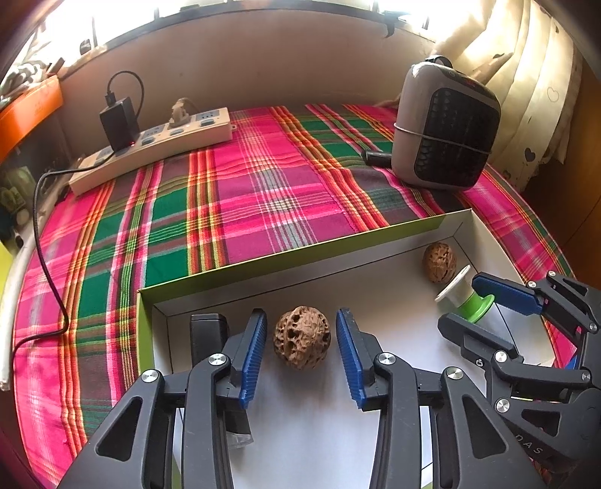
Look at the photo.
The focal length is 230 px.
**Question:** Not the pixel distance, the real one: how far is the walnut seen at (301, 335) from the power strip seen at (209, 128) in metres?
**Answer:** 0.26 m

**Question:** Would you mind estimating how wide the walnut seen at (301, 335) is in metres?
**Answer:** 0.03 m

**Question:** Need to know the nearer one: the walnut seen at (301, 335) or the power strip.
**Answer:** the walnut

